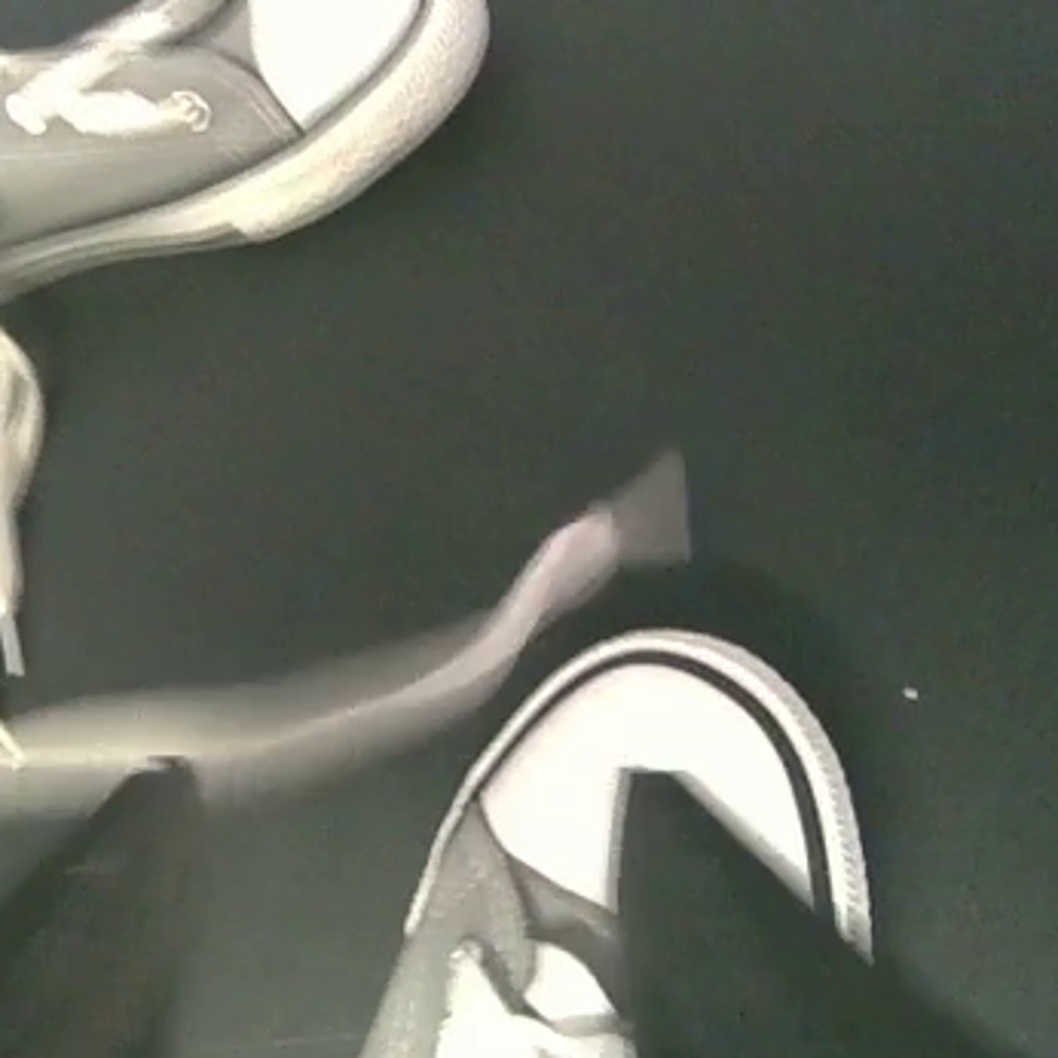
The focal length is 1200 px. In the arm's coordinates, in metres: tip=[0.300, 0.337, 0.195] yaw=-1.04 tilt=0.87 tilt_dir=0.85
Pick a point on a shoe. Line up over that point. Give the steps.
Shoe: at (212, 120)
Spot straight below the gripper: (705, 853)
Error right in the picture ≈ -0.108 m
Error up in the picture ≈ 0.186 m
Picture right, in the arm's axes = (cos(yaw), sin(yaw)) = (cos(-1.04), sin(-1.04)) = (0.506, -0.862)
Picture up, in the arm's axes = (-sin(yaw), cos(yaw)) = (0.862, 0.506)
Move = error right × picture right + error up × picture up = -0.108 × (0.506, -0.862) + 0.186 × (0.862, 0.506) = (0.106, 0.187) m
Goal = tip + move = (0.300, 0.337) + (0.106, 0.187) = (0.406, 0.524) m
Distance to move = √(0.106² + 0.187²) = 0.215 m
Lined up already (within 0.02 m)? 0.215 ≥ 0.02, so no
